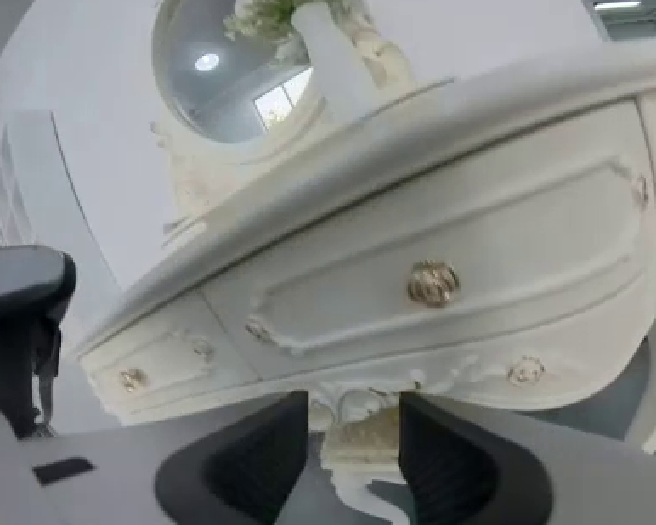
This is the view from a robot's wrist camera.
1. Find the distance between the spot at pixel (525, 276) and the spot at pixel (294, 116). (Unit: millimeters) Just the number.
543
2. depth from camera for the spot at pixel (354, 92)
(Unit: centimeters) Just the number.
40.0
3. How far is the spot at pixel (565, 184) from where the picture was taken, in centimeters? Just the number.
11.7
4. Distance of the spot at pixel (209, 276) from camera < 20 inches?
Yes
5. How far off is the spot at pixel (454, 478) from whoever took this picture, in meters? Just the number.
0.060
